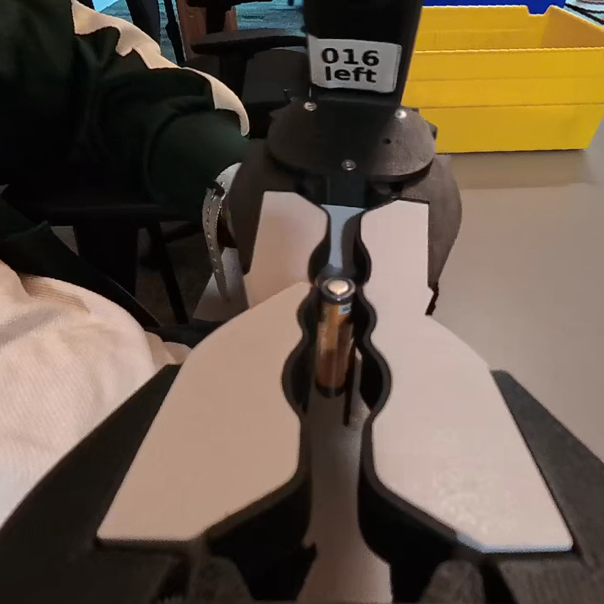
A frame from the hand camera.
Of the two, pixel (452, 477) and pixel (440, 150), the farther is pixel (440, 150).
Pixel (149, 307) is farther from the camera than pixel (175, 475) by 125 cm.
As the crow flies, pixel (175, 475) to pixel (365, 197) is 15 cm.
